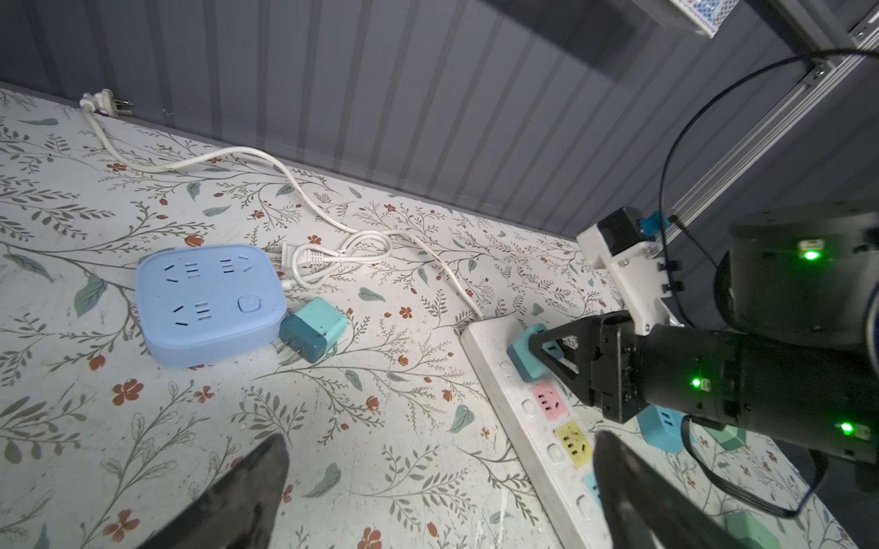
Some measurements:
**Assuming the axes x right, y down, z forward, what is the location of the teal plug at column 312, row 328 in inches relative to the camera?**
(-4.5, 1.8, 10.8)

